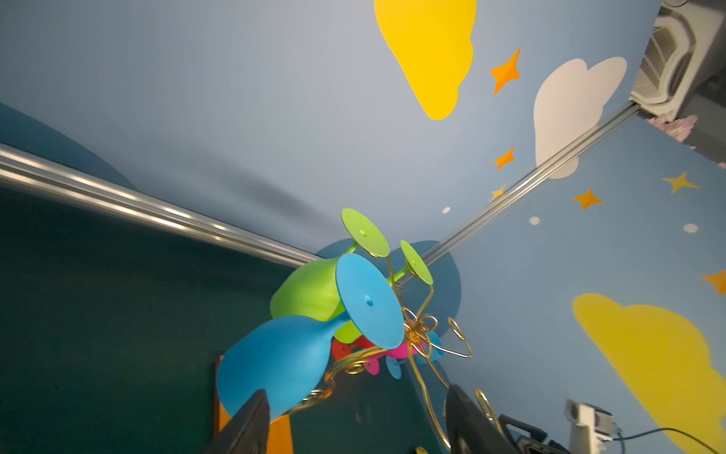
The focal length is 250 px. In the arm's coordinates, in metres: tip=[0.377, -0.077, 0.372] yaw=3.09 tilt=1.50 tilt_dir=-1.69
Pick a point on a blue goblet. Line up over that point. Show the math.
Blue goblet: pixel (276, 361)
Where the gripper would land: below the picture
Offset right in the picture ≈ 0.021 m
Offset up in the picture ≈ 0.083 m
Picture right, in the arm's axes = (cos(yaw), sin(yaw)) = (cos(3.09), sin(3.09)) = (-0.999, 0.052)
Picture up, in the arm's axes = (-sin(yaw), cos(yaw)) = (-0.052, -0.999)
Move = offset right · picture right + offset up · picture up = 0.021 · (-0.999, 0.052) + 0.083 · (-0.052, -0.999) = (-0.025, -0.082) m
New position = tip + move = (0.377, -0.077) + (-0.025, -0.082) = (0.352, -0.159) m
Length of the move = √((-0.025)² + (-0.082)²) = 0.086 m
Already lined up (within 0.02 m)? 0.086 ≥ 0.02, so no
